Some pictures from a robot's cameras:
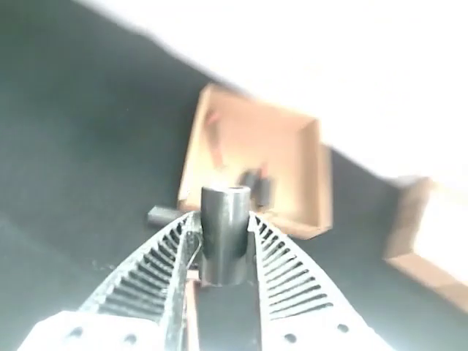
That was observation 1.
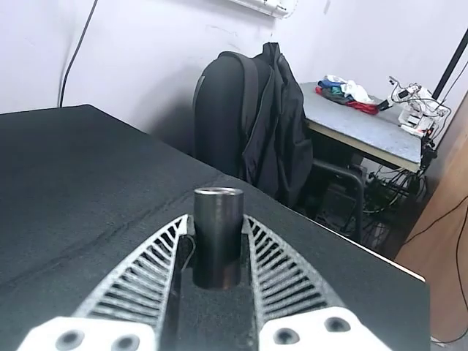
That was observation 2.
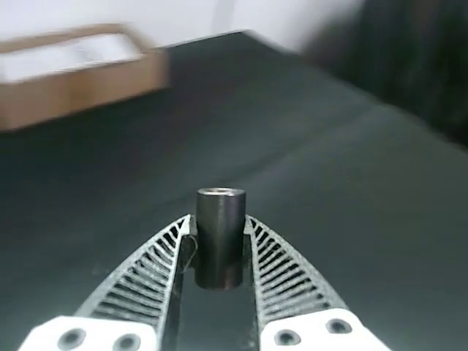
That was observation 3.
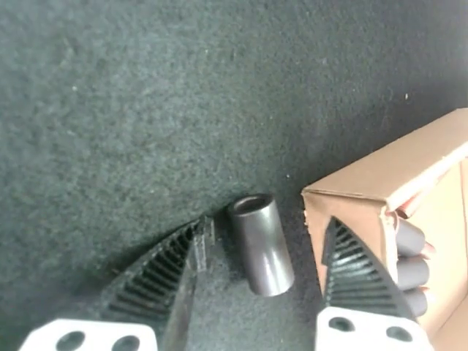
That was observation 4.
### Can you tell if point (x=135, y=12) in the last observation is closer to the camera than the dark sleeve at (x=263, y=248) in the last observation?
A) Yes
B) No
A) Yes

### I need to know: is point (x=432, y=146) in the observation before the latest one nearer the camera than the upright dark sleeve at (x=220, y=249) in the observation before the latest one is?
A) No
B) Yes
A) No

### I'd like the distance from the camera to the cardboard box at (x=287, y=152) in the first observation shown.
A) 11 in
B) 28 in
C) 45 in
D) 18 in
D) 18 in

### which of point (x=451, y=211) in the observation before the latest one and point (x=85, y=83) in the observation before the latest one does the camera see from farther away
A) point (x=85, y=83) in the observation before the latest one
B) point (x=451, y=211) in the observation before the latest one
A) point (x=85, y=83) in the observation before the latest one

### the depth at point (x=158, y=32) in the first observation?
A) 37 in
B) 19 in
B) 19 in

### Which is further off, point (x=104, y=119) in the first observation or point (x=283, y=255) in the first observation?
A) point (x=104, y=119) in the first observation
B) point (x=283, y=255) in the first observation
A) point (x=104, y=119) in the first observation

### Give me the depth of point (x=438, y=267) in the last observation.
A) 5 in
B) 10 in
B) 10 in

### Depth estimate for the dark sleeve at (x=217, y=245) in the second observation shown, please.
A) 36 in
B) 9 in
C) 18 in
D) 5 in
D) 5 in

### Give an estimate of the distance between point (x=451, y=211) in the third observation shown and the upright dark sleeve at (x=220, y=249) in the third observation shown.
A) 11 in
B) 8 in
A) 11 in

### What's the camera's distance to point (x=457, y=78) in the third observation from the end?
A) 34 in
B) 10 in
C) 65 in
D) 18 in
C) 65 in

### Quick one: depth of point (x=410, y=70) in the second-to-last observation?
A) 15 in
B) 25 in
B) 25 in

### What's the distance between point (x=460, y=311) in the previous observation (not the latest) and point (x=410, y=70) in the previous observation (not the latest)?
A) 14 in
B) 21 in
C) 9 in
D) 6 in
B) 21 in

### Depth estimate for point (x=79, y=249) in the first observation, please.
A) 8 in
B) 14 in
B) 14 in

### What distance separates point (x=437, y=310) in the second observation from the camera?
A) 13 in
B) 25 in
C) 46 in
C) 46 in

